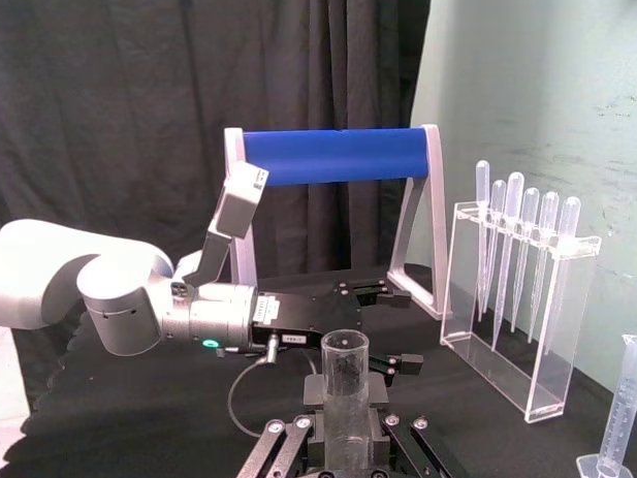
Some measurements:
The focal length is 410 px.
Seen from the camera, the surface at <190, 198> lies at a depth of 118 cm.
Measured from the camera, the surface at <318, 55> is 98 cm away.
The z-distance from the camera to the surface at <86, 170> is 111 cm.
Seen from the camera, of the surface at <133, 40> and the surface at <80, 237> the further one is the surface at <133, 40>.
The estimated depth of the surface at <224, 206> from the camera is 28 cm.
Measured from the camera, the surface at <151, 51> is 105 cm away.
